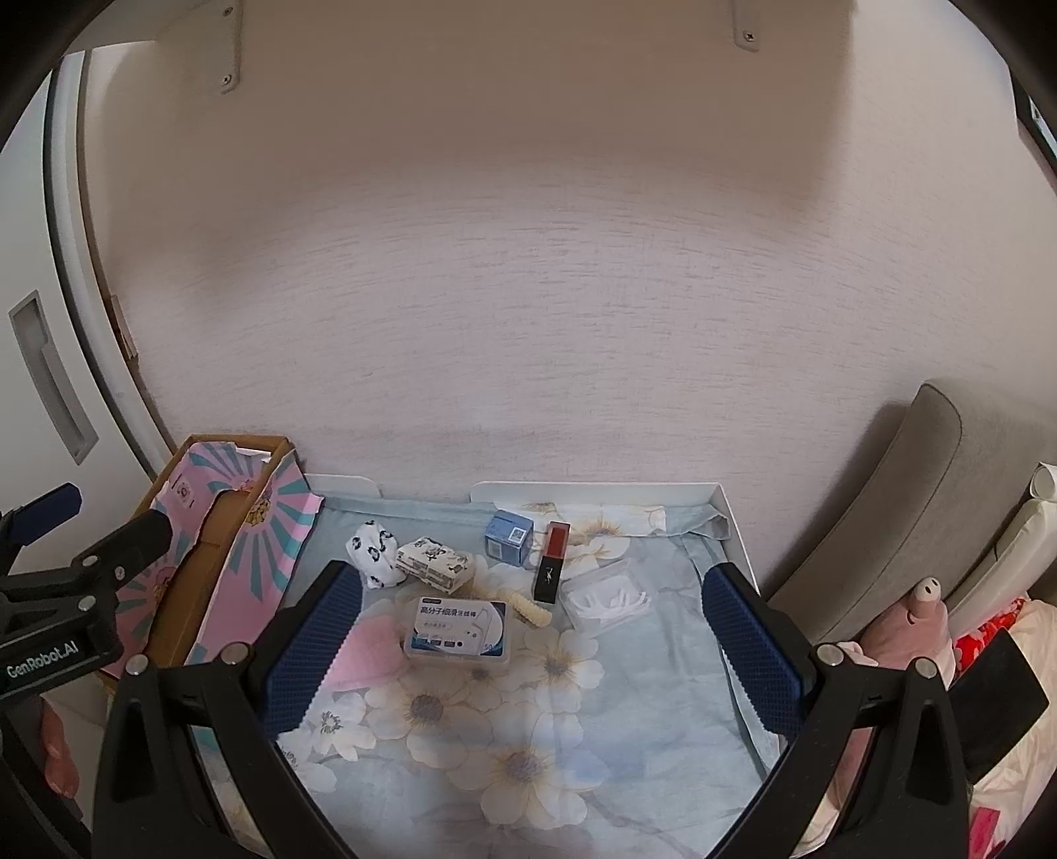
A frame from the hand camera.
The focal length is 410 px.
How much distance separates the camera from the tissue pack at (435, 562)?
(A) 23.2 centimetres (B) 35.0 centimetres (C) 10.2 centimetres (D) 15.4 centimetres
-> (B)
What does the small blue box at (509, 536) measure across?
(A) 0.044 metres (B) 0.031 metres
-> (A)
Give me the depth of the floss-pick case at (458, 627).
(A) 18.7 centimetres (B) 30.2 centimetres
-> (B)
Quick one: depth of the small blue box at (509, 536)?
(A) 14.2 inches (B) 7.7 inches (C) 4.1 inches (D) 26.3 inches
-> (A)
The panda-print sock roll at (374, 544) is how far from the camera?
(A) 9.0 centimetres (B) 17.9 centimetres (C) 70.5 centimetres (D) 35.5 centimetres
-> (D)
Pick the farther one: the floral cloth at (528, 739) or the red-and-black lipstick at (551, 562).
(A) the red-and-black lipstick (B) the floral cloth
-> (A)
